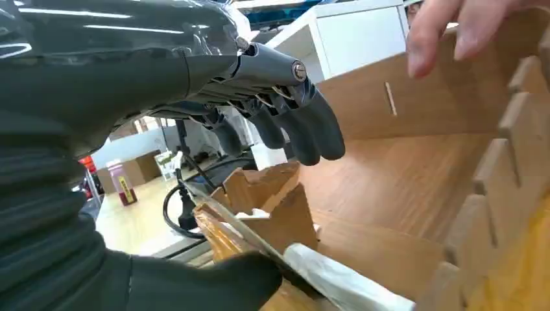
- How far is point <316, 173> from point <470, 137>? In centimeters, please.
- about 12.5 centimeters
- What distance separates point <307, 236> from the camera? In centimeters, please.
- about 17.4 centimeters
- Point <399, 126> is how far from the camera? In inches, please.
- about 8.1 inches
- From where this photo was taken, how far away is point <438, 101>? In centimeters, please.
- about 17.3 centimeters
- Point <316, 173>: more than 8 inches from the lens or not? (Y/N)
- Y
